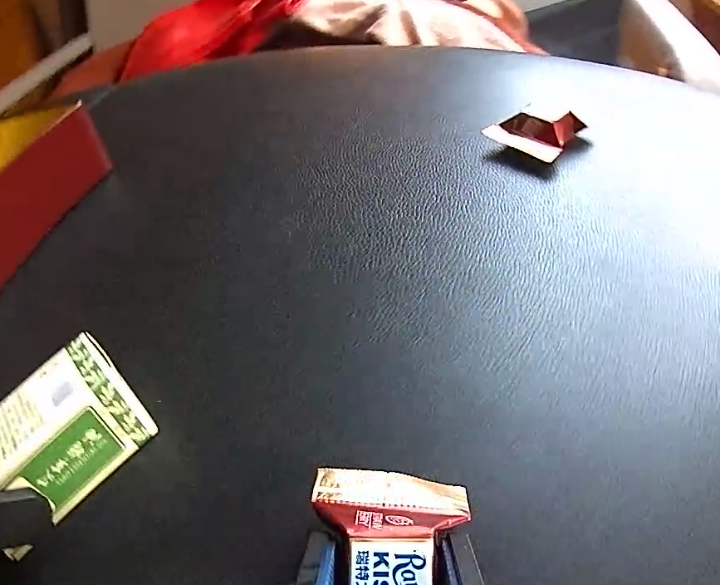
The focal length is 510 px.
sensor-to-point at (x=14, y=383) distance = 19.0 centimeters.
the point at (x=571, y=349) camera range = 16.1 centimeters.
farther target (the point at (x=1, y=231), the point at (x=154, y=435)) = The point at (x=1, y=231).
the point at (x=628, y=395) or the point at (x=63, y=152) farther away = The point at (x=63, y=152).
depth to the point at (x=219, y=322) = 19.2 centimeters.
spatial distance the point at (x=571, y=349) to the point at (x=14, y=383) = 23.0 centimeters.
